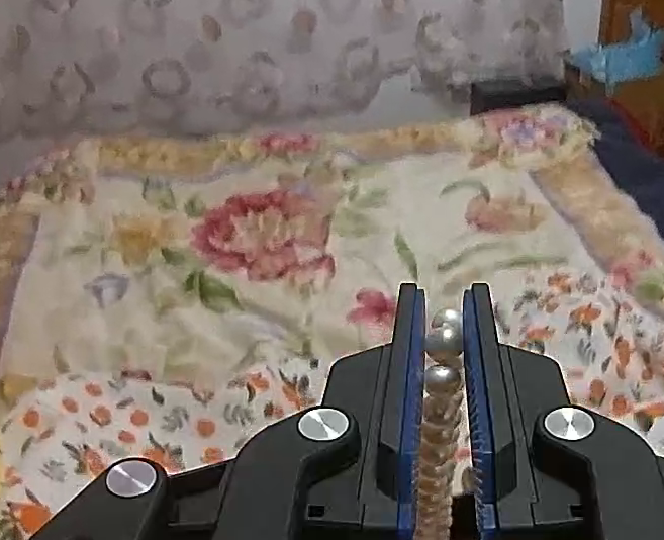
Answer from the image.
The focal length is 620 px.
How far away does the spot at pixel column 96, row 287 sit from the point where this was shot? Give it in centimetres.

approximately 98.7 cm

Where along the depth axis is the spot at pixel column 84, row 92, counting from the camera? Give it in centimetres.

approximately 193.8 cm

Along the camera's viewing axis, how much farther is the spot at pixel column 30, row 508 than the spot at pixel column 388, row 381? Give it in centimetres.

approximately 28.8 cm

